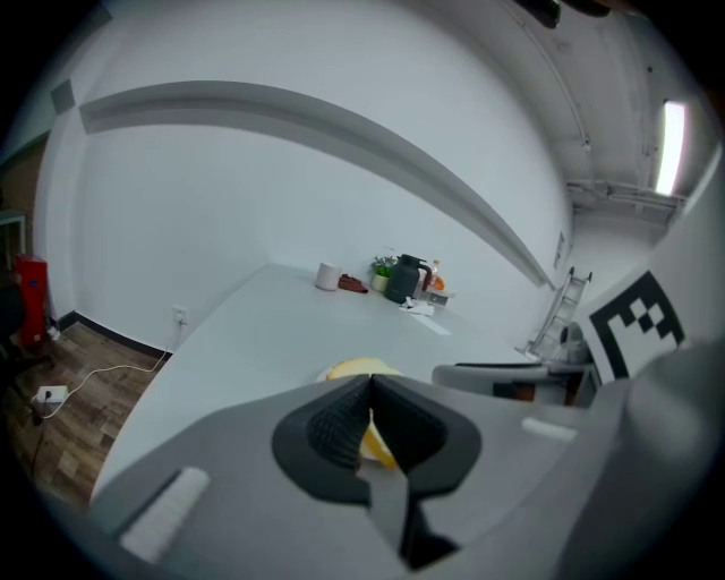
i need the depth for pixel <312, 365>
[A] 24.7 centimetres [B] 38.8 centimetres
A
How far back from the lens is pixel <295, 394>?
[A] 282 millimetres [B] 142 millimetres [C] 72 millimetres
C
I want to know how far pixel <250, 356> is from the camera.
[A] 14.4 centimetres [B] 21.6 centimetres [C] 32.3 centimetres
B
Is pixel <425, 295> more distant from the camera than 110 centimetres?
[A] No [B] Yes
A
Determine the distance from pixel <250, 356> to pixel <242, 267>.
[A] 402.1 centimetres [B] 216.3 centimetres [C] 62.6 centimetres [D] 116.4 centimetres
C
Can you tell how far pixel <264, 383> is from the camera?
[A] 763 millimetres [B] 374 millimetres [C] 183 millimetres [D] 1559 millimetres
C
